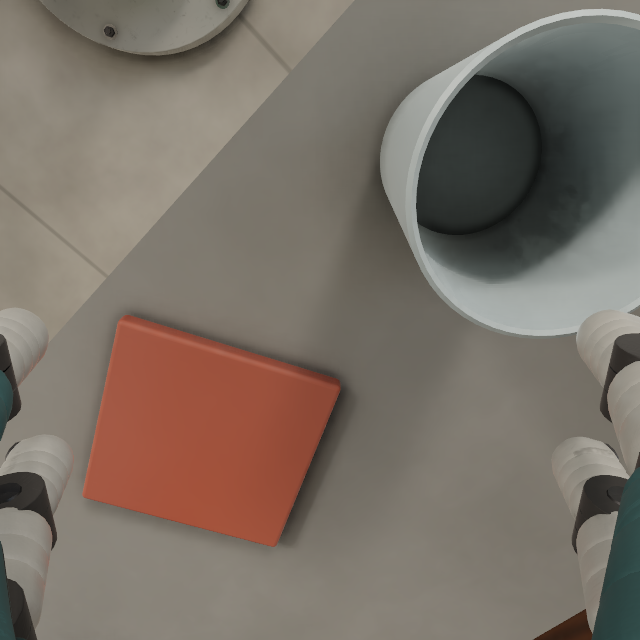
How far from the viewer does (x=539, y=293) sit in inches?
7.24

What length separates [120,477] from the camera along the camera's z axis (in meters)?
0.316

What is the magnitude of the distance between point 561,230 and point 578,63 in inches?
2.57

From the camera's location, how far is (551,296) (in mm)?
180

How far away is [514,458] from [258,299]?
0.626ft

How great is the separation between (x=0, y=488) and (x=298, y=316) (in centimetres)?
18.6

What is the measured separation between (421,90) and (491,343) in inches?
6.04

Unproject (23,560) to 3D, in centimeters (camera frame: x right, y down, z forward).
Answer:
(-5.9, 4.8, 10.1)

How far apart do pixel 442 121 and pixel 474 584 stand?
315 mm

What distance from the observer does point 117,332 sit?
27.9 cm

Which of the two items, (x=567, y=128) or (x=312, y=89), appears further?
(x=312, y=89)

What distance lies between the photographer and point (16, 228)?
1.117 metres

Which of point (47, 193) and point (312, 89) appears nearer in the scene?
point (312, 89)

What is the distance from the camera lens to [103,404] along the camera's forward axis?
296 mm

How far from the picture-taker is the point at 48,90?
101.2cm

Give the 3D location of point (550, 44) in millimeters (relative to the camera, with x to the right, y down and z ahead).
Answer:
(71, -85, 157)

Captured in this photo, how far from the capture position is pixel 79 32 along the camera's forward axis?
0.933m

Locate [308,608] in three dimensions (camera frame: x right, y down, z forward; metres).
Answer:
(-0.008, 0.213, 0.375)

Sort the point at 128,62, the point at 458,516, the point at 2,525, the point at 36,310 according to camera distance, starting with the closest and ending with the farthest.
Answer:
the point at 2,525 → the point at 458,516 → the point at 128,62 → the point at 36,310

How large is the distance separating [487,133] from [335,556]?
11.29 inches

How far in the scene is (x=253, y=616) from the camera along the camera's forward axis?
0.379 m

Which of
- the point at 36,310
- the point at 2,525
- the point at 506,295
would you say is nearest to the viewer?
the point at 2,525

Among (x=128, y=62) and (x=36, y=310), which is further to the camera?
(x=36, y=310)
